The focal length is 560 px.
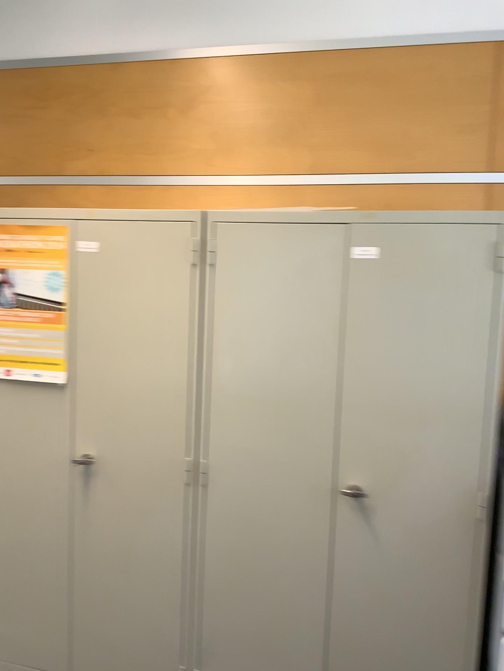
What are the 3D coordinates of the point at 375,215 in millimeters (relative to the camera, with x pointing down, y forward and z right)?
(-375, 1845, 411)

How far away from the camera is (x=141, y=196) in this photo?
2553 millimetres

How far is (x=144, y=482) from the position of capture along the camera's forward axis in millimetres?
2082

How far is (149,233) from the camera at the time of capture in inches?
79.1

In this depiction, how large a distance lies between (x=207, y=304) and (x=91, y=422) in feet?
2.11

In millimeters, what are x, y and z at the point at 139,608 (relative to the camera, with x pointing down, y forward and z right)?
(1065, 2121, -425)

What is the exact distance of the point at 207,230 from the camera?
6.43 feet

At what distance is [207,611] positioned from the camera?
6.76 feet

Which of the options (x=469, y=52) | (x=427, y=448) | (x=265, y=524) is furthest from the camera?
(x=469, y=52)

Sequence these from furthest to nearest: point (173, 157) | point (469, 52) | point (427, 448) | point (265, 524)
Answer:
point (173, 157) > point (469, 52) > point (265, 524) > point (427, 448)

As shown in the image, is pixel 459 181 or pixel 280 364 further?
pixel 459 181

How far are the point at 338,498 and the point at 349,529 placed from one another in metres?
0.11

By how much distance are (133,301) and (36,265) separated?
410 millimetres

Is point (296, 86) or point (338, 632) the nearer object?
point (338, 632)

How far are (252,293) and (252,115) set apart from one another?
0.93 meters

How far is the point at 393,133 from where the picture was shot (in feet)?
7.48

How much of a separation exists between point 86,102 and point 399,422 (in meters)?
1.98

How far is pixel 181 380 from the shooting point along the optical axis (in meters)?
2.02

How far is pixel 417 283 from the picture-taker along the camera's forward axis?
5.97 feet

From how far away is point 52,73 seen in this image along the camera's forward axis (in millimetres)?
2604

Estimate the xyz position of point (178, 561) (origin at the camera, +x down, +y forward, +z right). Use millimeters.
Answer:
(863, 2066, -268)

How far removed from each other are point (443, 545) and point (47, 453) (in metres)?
1.48
